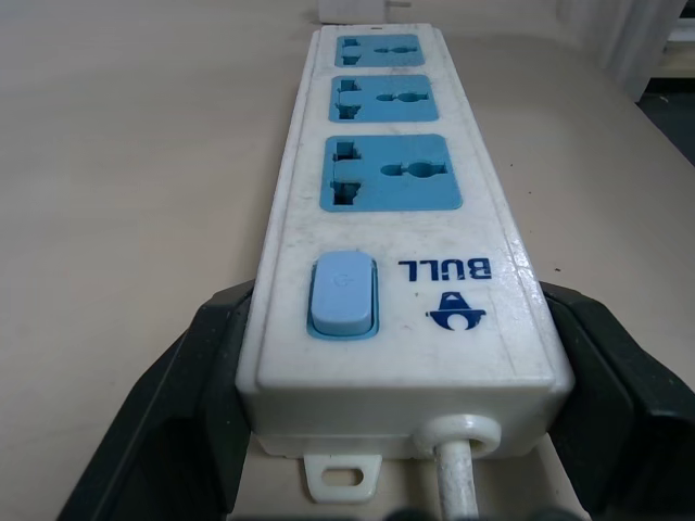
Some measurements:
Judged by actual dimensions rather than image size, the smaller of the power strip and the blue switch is the blue switch.
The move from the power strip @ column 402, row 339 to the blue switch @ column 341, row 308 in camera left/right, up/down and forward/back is 1 cm left, 1 cm up and 0 cm forward.
